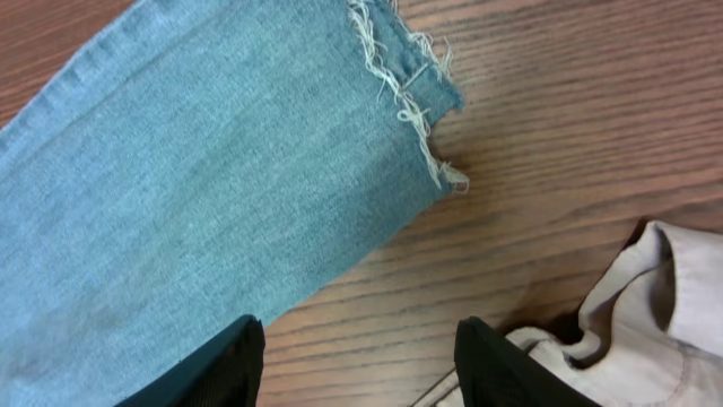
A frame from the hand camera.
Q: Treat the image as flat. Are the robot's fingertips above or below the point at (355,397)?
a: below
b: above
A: b
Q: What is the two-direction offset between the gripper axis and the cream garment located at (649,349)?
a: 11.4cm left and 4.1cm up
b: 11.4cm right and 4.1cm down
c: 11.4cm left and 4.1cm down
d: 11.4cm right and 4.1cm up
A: b
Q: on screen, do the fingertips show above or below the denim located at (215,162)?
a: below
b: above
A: a
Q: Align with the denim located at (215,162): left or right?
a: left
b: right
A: a
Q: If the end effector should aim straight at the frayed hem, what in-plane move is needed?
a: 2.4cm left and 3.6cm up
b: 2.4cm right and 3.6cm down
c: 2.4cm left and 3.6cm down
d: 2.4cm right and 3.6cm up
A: d
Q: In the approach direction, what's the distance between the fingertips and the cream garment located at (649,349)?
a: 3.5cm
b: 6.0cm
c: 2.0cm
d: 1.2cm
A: a
